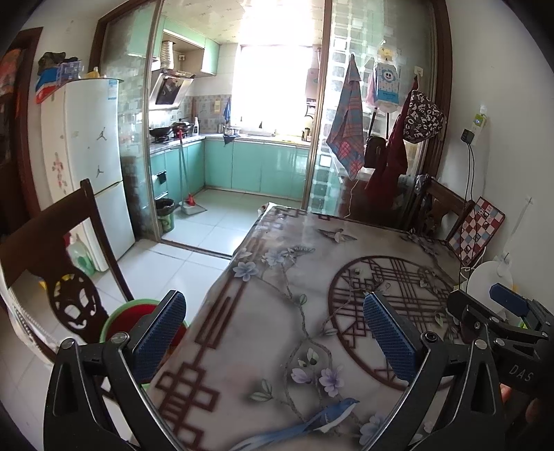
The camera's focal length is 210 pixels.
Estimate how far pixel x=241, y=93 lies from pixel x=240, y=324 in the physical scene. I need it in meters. 3.20 metres
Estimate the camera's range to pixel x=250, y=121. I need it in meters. 2.85 metres
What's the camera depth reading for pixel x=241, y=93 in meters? 2.68 metres
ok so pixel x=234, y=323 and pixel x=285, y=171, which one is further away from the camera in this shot pixel x=285, y=171
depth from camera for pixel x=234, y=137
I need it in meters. 2.52 metres
